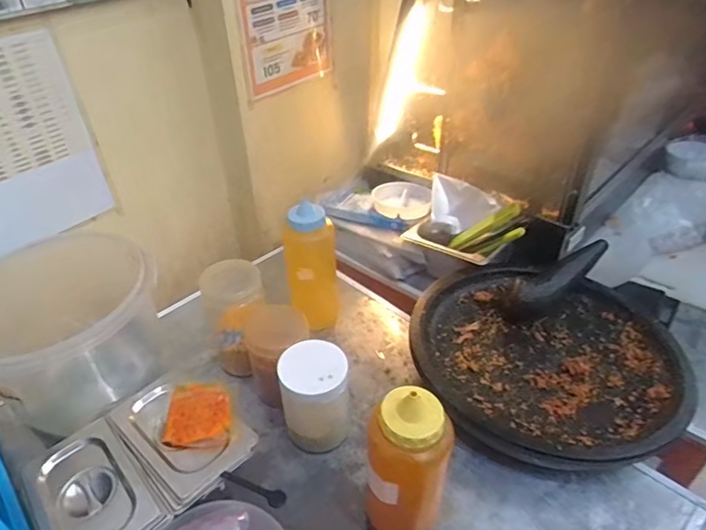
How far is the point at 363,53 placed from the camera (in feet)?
3.313

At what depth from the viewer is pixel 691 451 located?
2.303 feet

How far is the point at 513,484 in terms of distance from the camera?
2.110 feet

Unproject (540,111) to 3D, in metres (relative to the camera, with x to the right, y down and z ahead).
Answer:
(0.305, -0.253, 0.839)

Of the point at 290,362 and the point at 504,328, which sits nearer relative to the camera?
the point at 290,362

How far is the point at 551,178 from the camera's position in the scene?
2.946ft

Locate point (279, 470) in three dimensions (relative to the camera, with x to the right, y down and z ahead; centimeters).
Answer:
(-9.9, 27.5, 65.4)

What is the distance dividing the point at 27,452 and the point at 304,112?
0.747 metres

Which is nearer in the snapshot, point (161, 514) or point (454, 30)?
point (161, 514)

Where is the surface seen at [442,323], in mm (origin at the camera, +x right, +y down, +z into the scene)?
(141, 93, 798)

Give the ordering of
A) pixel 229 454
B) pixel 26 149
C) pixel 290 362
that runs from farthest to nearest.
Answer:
pixel 26 149 → pixel 290 362 → pixel 229 454

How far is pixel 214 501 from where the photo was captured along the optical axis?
0.564m

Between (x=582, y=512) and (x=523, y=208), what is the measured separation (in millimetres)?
512

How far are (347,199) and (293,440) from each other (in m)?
0.549

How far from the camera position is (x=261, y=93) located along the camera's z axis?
2.852 feet

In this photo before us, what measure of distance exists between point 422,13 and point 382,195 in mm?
378

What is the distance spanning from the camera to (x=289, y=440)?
2.260 ft

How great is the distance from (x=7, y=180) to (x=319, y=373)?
21.26 inches

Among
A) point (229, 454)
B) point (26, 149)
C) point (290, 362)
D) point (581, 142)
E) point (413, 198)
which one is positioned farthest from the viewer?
point (413, 198)

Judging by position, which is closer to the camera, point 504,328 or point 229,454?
point 229,454

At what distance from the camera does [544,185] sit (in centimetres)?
92.1

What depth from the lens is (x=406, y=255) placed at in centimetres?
94.4

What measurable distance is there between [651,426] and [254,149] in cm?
74.5
